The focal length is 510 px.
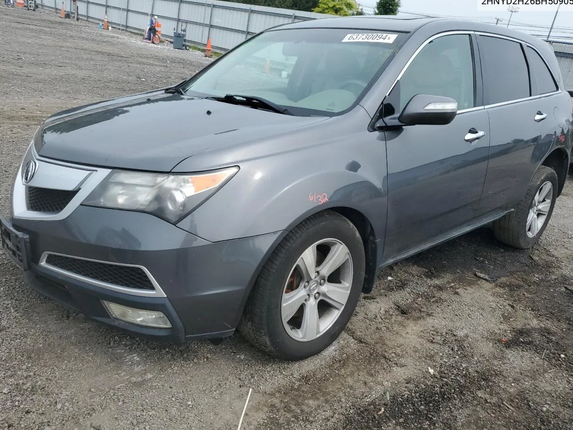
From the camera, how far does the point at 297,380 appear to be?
2.55 metres

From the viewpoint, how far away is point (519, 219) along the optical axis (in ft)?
14.0

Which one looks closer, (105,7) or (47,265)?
(47,265)

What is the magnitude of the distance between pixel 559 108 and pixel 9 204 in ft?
13.9

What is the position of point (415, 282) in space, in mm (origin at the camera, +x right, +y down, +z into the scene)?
(958, 504, 3803)

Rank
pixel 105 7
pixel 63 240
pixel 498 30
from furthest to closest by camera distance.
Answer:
pixel 105 7, pixel 498 30, pixel 63 240

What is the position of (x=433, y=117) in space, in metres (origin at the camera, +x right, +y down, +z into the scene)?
(0.79, -0.52, 2.74)

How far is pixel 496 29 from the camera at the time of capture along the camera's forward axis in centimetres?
386

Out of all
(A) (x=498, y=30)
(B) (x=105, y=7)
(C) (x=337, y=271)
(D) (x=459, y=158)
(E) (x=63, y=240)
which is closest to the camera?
(E) (x=63, y=240)

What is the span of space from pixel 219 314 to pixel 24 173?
1.24m

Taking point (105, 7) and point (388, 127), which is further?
point (105, 7)

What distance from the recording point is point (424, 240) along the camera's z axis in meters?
3.29

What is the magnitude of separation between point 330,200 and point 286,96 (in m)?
0.89

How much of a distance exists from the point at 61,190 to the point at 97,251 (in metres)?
0.36

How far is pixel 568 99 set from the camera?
4581 millimetres

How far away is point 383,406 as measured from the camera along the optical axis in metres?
2.42

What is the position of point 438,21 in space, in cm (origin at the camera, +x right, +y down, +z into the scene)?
(99, -126, 332)

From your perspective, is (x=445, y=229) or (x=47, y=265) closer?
(x=47, y=265)

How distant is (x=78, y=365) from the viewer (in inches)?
96.5

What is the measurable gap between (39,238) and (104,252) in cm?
38

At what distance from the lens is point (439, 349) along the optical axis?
297cm

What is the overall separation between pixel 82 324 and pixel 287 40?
7.45ft

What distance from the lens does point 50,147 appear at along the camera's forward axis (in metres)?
2.45
